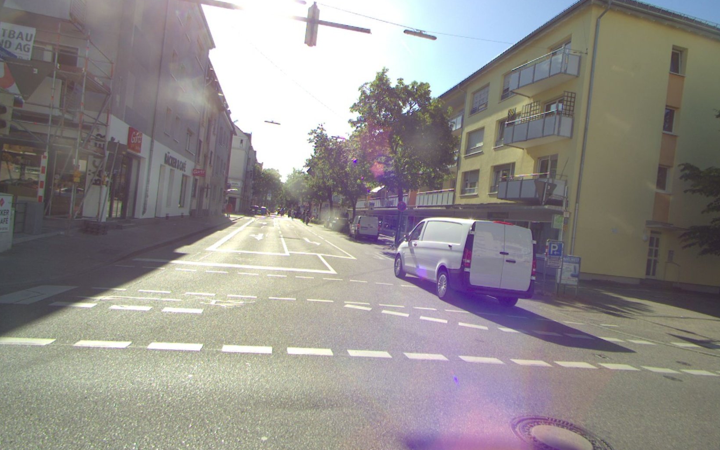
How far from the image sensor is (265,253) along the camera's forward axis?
16.3m

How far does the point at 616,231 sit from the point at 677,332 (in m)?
11.0

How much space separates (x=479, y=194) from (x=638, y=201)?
9692 millimetres

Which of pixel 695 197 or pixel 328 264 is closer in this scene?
pixel 328 264

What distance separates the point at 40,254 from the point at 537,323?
1110cm

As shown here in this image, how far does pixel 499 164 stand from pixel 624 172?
24.0 feet

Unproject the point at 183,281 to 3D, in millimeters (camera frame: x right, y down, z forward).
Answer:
(-3603, 1116, 9015)

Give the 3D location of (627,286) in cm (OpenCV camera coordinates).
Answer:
(1213, 268, 1893)

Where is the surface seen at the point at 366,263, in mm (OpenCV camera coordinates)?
(269, 1448, 16826)

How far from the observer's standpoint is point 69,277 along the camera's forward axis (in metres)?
8.40

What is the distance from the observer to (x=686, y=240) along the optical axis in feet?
59.0

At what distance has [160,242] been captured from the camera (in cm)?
1588

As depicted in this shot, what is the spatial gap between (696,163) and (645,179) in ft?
10.2

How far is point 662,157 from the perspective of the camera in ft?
65.3

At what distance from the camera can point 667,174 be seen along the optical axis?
2020 centimetres

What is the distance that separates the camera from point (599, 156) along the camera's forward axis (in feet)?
62.7

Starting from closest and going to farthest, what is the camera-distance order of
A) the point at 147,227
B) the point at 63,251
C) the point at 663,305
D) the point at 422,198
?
the point at 63,251, the point at 663,305, the point at 147,227, the point at 422,198

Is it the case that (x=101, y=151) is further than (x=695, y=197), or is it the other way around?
(x=695, y=197)

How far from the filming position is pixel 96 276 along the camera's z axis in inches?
346

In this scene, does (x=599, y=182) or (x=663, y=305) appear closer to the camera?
(x=663, y=305)

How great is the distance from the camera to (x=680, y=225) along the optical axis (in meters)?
20.1

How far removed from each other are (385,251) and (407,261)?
521 inches

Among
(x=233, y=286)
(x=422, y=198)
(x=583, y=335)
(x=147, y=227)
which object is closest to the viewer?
(x=583, y=335)
